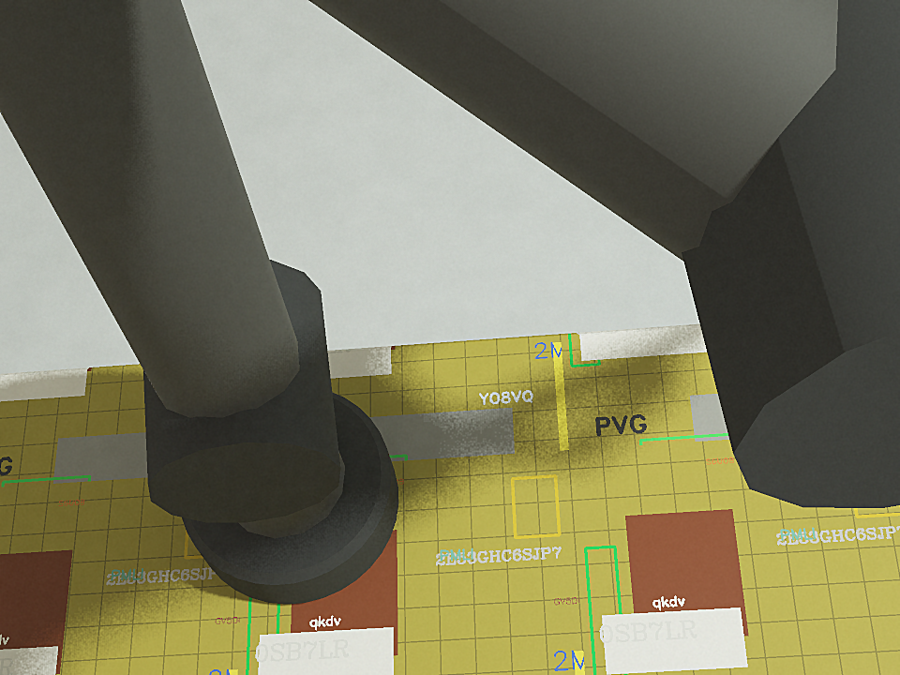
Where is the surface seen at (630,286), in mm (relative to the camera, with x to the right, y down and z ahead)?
(219, -62, 1762)

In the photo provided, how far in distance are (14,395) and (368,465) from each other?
202 mm

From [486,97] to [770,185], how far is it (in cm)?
5.0

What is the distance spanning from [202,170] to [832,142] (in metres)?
0.247

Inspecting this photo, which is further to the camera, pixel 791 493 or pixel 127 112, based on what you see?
pixel 127 112

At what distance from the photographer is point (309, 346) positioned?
0.573 meters

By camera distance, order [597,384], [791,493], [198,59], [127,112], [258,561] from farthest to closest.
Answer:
[597,384], [258,561], [198,59], [127,112], [791,493]

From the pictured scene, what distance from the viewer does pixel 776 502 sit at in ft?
2.203

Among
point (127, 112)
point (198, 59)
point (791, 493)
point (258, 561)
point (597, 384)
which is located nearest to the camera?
point (791, 493)

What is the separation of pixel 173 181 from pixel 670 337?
356 mm

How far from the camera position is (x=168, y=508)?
57.6 centimetres

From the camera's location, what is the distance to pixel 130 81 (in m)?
0.379

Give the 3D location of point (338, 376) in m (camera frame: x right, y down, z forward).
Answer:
(-0.055, 0.019, 0.726)

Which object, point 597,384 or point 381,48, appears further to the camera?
point 597,384

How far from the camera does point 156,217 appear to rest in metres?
0.427

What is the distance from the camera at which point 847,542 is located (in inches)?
25.95

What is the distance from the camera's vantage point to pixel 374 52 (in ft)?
6.480

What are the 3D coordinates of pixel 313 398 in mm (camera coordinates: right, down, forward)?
(-53, 24, 561)

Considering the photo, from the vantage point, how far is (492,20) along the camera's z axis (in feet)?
0.756

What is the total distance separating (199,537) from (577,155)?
452mm

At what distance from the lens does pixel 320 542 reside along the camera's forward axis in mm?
647

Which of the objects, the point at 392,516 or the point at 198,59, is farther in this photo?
the point at 392,516

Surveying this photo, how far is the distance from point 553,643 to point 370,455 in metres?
0.118
